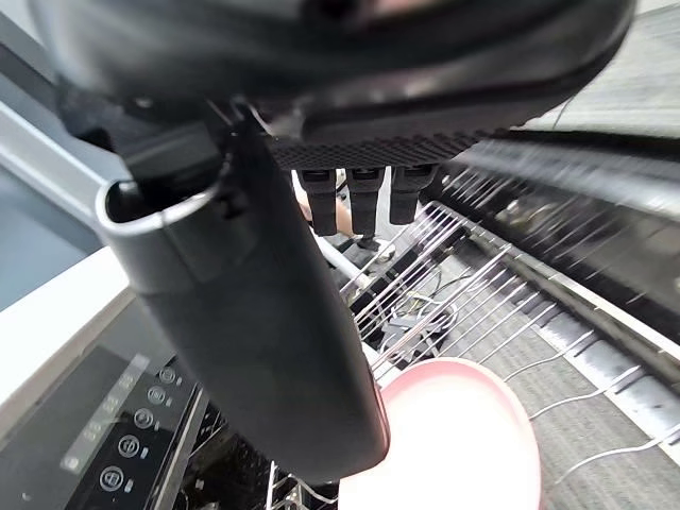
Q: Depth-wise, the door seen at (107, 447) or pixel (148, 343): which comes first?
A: The door seen at (107, 447) is the nearer one.
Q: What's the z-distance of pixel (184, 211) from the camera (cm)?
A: Maybe 4.7cm.
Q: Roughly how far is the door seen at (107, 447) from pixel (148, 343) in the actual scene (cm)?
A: 9.7cm or so.
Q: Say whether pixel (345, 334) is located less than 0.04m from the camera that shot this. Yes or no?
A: no
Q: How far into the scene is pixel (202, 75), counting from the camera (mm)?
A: I'd say 42mm.
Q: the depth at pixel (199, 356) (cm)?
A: Around 6.1cm.
